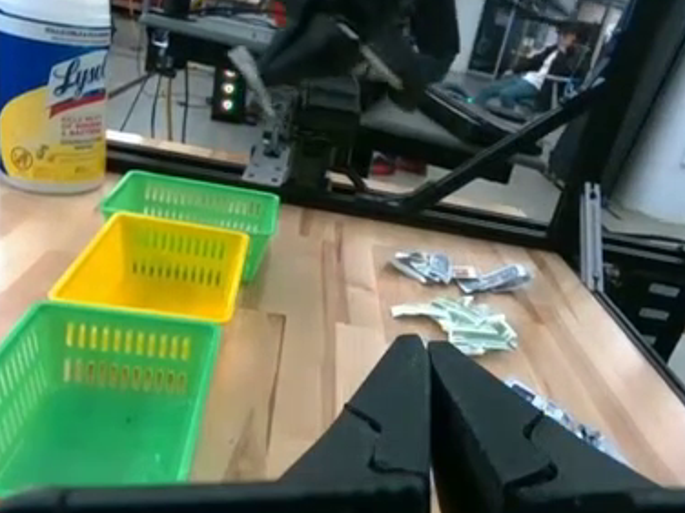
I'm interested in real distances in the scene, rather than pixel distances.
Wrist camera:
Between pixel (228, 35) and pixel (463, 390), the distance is 119 centimetres.
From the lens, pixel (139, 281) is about 57 centimetres away.
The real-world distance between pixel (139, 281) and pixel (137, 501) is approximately 57 centimetres.
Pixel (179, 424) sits 41 centimetres from the camera.
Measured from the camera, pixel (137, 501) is 4 centimetres away.
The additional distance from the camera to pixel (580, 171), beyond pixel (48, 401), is 40 centimetres.
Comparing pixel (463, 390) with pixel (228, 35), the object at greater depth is pixel (228, 35).
